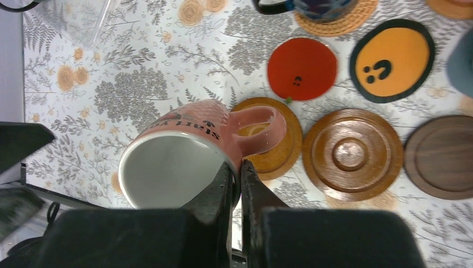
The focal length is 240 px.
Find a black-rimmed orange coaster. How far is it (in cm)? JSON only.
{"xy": [393, 54], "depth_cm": 26.3}
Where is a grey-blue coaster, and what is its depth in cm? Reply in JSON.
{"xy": [460, 60], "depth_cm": 24.6}
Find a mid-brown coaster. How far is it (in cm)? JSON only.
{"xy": [273, 162], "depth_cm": 31.5}
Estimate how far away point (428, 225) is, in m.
0.269
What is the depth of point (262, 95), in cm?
32.0
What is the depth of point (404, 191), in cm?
27.4
